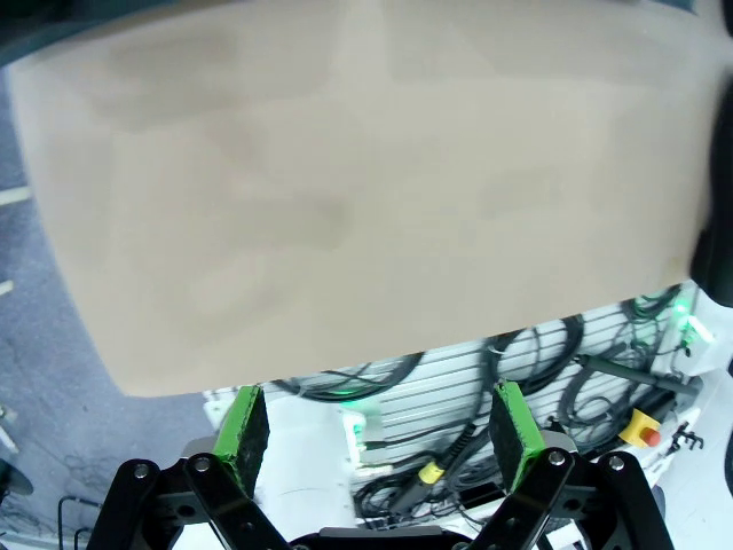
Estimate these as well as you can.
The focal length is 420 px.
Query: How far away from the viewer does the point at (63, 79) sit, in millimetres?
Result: 200 millimeters
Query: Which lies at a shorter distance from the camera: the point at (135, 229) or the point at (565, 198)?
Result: the point at (135, 229)
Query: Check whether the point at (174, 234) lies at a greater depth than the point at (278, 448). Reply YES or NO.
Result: NO
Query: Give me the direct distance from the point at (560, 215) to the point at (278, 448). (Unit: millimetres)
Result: 418 millimeters
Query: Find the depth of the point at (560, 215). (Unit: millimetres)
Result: 323 millimeters
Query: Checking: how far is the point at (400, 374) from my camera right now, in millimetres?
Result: 550 millimeters
